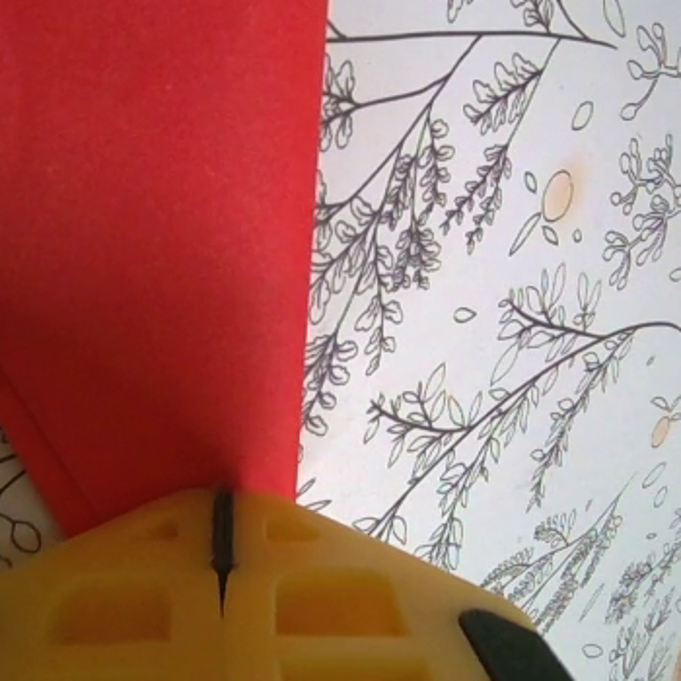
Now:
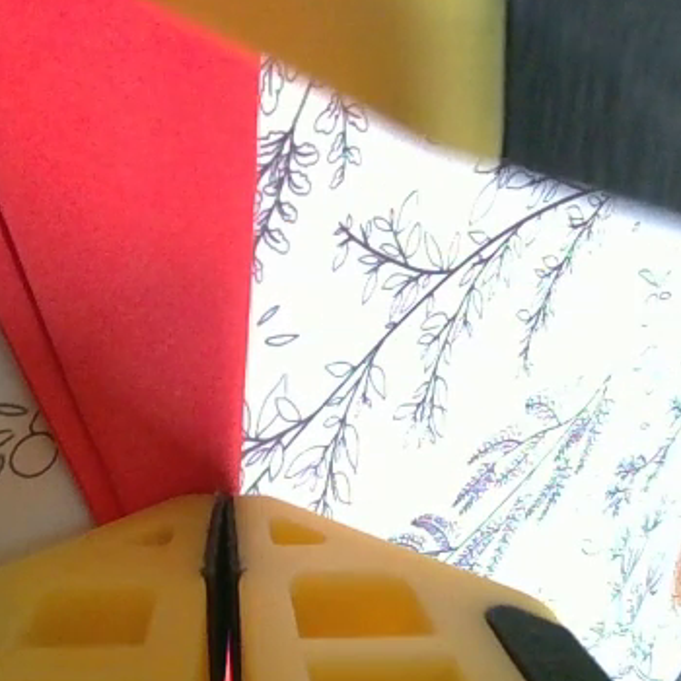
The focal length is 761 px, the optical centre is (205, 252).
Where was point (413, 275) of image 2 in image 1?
[436, 435]
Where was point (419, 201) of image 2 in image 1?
[445, 372]
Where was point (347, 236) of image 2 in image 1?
[378, 412]
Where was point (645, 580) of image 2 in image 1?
[646, 675]
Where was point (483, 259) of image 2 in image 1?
[502, 412]
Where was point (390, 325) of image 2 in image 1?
[412, 481]
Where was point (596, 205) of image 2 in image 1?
[612, 348]
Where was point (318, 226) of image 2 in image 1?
[353, 408]
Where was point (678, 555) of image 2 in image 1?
[680, 649]
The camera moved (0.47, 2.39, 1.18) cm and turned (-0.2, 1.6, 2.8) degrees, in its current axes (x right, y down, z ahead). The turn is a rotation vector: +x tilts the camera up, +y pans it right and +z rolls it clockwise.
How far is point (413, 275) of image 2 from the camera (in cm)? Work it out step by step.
Same point in image 1: (436, 435)
Lens distortion: small
With the camera's turn undone = (436, 435) rotated by (0.2, -1.6, -2.8) degrees = (421, 420)
Disparity in y = 420 - 275 = 145 px
Pixels from centre = 420 - 252 = 168 px
Depth = (focal length × move down - pixels from centre × move ahead) / disparity = (761 × 2.39 - 168 × 1.18) / 145 = (1818.79 - 198.24) / 145 = 1620.55 / 145 = 11.2 cm
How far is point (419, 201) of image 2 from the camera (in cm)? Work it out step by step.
Same point in image 1: (445, 372)
Lens distortion: small
With the camera's turn undone = (445, 372) rotated by (0.2, -1.6, -2.8) degrees = (427, 357)
Disparity in y = 357 - 201 = 156 px
Pixels from centre = 357 - 252 = 105 px
Depth = (focal length × move down - pixels from centre × move ahead) / disparity = (761 × 2.39 - 105 × 1.18) / 156 = (1818.79 - 123.9) / 156 = 1694.89 / 156 = 10.9 cm
